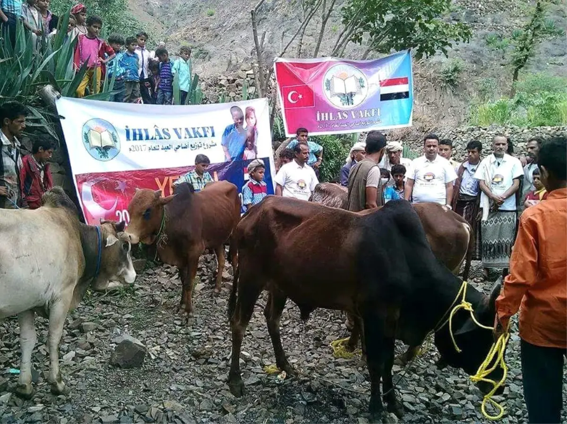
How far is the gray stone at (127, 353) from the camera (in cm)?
484.0
